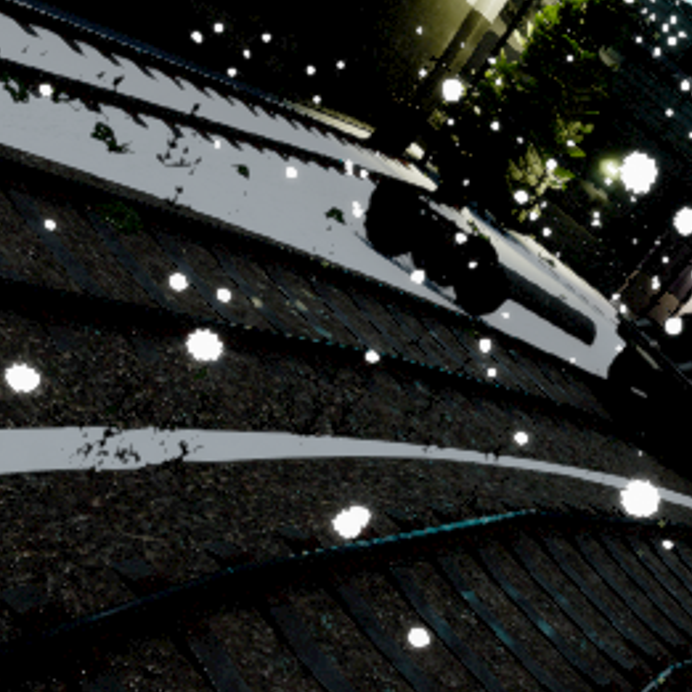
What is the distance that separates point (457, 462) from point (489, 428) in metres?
1.57

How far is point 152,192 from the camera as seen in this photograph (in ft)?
37.1

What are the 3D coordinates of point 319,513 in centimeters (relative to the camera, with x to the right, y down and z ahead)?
(-17, 132, 668)

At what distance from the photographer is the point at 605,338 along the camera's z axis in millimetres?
23898

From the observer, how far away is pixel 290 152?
17.3 m

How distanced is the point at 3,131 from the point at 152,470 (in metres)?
5.47

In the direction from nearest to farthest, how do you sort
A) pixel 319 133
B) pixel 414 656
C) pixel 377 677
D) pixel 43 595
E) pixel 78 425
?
pixel 43 595 → pixel 377 677 → pixel 414 656 → pixel 78 425 → pixel 319 133

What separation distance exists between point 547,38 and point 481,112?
312cm

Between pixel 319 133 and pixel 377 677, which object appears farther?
pixel 319 133

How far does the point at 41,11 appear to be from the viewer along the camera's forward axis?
15.5 metres

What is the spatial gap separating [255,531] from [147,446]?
1.05m

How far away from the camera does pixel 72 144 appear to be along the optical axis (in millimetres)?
11100

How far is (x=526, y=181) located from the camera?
98.5 feet

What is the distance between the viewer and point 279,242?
497 inches

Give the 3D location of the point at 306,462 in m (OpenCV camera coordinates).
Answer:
(-0.29, 1.04, 7.50)

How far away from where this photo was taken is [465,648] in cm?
610

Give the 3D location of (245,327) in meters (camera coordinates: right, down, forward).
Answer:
(-0.86, -0.13, 8.31)

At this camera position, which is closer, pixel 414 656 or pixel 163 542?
pixel 163 542

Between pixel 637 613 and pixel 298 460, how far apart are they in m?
4.01

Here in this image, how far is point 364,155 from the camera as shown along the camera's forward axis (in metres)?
23.5

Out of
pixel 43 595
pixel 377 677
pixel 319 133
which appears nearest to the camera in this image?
pixel 43 595

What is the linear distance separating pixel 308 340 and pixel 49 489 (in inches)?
153
